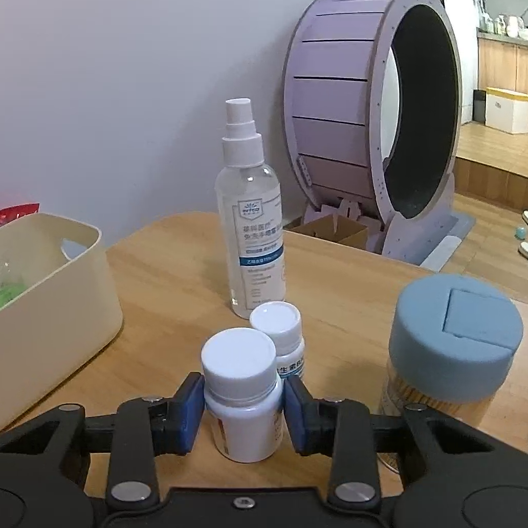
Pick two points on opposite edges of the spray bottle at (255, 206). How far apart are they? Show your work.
Actual size ~ 3.7 cm
Edges: (218, 212), (281, 203)
Apparent size = sqrt((281 - 218)**2 + (212 - 203)**2) = 64 px
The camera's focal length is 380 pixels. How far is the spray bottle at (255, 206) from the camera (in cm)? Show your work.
Depth = focal length * actual size / apparent size = 380 * 3.7 / 64 = 22.0 cm
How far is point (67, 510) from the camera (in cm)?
4.9
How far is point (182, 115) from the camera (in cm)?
91.3
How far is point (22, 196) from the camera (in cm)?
71.3
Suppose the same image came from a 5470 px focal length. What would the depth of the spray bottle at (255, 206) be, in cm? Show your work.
Depth = focal length * actual size / apparent size = 5470 * 3.7 / 64 = 316.2 cm
